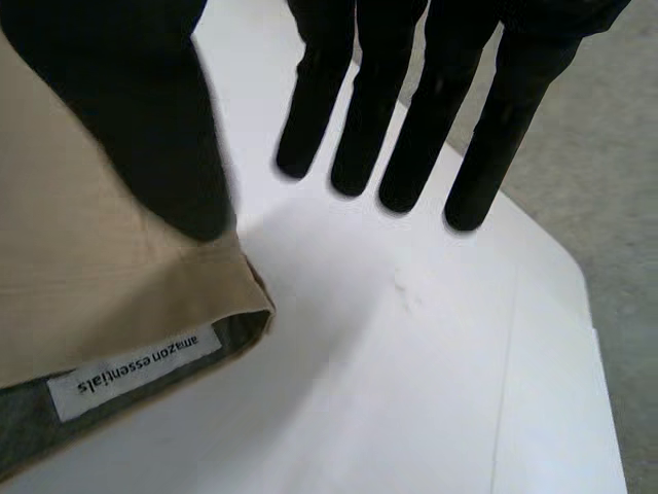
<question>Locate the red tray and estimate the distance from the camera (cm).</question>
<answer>Not in the image.</answer>
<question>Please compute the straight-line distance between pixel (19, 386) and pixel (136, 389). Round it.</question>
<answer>About 4 centimeters.</answer>
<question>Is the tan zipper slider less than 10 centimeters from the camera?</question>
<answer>No tan zipper slider in view.</answer>
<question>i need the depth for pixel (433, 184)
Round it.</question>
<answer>About 47 centimeters.</answer>
